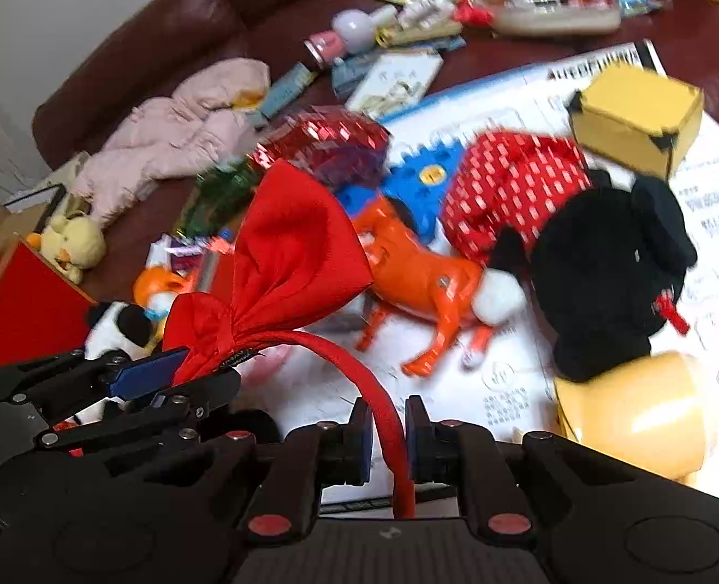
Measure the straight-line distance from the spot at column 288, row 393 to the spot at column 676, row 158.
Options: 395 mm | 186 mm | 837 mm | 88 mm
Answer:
395 mm
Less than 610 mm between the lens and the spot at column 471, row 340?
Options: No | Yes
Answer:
Yes
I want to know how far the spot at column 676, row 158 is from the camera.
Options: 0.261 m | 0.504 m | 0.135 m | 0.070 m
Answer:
0.261 m
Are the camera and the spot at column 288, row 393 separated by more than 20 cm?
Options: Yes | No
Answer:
Yes
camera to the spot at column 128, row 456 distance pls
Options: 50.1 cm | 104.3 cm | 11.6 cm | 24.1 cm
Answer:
11.6 cm
